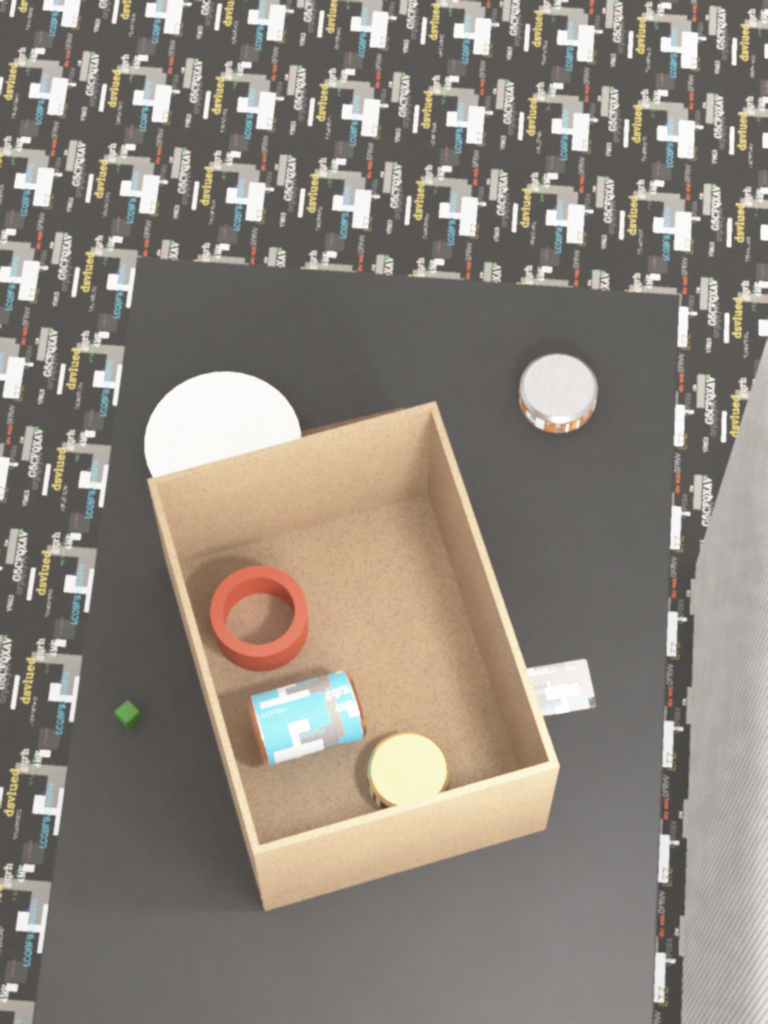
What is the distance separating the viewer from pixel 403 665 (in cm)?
255.5

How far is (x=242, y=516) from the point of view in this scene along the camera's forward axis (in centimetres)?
253.7

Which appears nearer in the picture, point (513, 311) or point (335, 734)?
point (335, 734)

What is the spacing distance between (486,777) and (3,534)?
1229 mm

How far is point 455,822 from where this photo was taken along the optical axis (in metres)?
2.359

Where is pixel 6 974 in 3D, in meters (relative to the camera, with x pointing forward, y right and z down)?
(3.262, -0.510, 0.625)

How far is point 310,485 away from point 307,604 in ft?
0.469

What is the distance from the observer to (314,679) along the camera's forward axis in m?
2.488

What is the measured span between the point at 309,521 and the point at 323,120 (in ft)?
4.398

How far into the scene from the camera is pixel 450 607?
258.0 centimetres

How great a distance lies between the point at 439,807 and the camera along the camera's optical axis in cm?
229.2

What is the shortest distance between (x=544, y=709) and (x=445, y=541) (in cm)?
21.0

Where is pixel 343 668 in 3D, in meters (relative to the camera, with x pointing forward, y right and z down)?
(2.554, -0.043, 0.166)

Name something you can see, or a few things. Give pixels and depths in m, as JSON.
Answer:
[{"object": "cube", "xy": [128, 714], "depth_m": 2.517}]

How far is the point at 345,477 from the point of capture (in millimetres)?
2524

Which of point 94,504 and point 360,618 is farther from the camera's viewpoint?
point 94,504

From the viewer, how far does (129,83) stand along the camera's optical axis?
3.815m

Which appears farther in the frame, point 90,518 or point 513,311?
point 90,518
